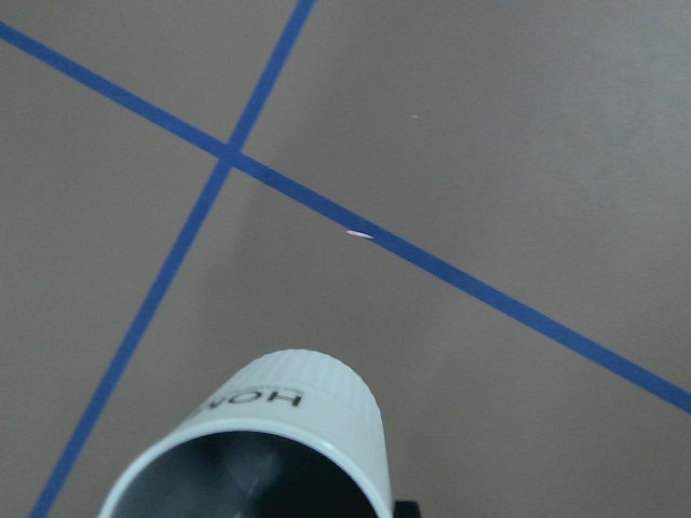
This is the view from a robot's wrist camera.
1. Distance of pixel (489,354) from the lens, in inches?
11.3 inches
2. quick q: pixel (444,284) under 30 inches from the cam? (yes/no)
yes
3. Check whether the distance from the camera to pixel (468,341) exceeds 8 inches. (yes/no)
yes
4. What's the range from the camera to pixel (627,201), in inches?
11.0 inches
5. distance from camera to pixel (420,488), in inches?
11.4 inches
